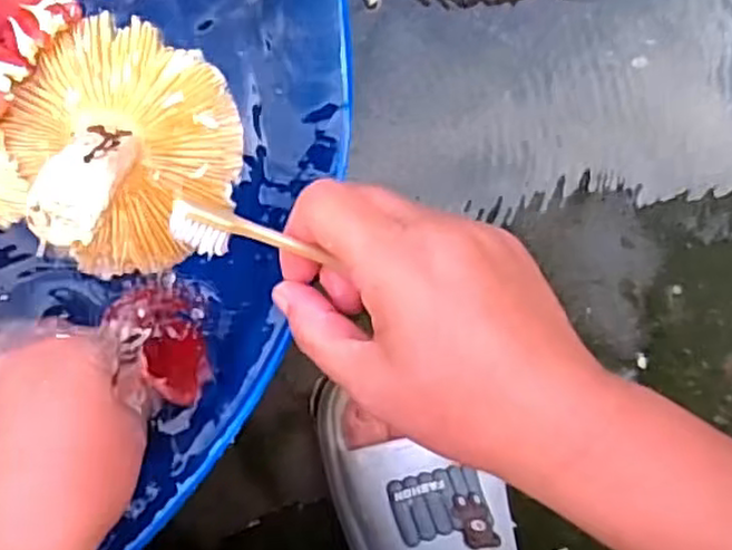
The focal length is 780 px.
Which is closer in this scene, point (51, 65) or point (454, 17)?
point (51, 65)

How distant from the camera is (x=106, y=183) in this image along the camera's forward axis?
0.927ft

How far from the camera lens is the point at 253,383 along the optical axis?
1.164 feet

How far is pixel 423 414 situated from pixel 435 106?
0.338 metres

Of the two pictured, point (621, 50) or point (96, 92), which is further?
point (621, 50)

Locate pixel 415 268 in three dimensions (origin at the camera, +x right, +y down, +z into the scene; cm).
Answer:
(1.7, -0.3, 27.9)

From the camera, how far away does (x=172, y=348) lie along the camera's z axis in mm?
362

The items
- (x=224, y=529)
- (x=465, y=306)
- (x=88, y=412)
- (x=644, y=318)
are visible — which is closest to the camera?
(x=465, y=306)

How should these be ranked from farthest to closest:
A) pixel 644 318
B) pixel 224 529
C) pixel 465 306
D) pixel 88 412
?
pixel 644 318
pixel 224 529
pixel 88 412
pixel 465 306

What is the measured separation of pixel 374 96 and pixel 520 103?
0.350 feet

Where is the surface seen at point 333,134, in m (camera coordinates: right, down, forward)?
(-0.015, -0.063, 0.350)

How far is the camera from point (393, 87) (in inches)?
22.26

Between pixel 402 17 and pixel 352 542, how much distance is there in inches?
14.67

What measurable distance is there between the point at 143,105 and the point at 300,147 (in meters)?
0.072

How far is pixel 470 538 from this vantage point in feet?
1.636

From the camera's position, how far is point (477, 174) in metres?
0.579

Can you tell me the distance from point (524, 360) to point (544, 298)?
39 millimetres

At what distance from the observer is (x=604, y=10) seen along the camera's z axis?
0.583 m

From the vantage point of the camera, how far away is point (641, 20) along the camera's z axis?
0.587 metres

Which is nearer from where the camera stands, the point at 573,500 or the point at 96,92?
the point at 573,500

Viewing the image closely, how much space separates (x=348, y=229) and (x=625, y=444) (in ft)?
0.396

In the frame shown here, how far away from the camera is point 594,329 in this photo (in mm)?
594

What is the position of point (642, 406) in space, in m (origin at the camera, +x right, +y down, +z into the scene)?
(0.098, 0.046, 0.291)
